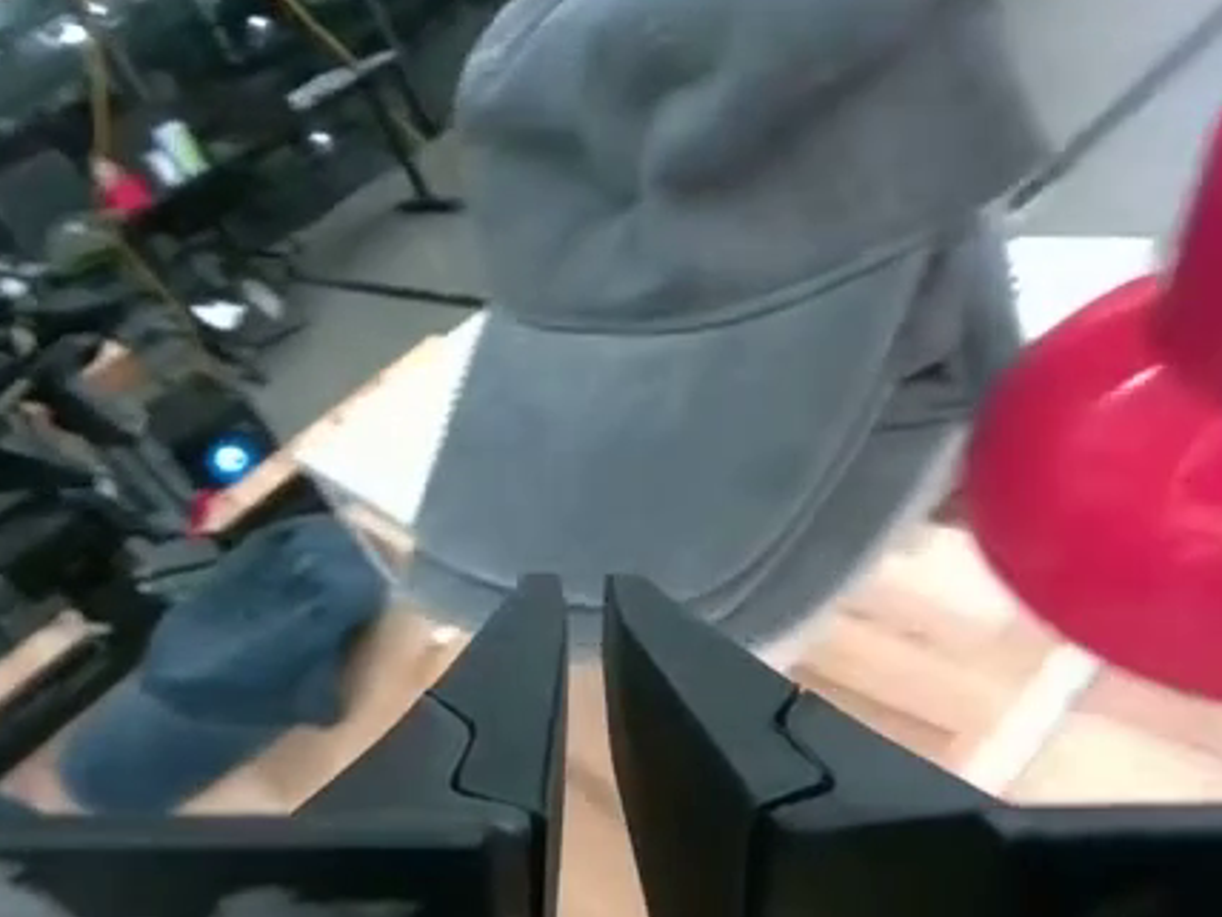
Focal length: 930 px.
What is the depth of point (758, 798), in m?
0.060
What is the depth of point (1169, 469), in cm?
20.5
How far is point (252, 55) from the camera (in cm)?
481.8
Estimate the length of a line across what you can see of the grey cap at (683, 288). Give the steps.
Real span: about 16.7 cm
Edges: (486, 267), (1014, 324)
Apparent span = sqrt((1014 - 486)^2 + (324 - 267)^2) = 531 px
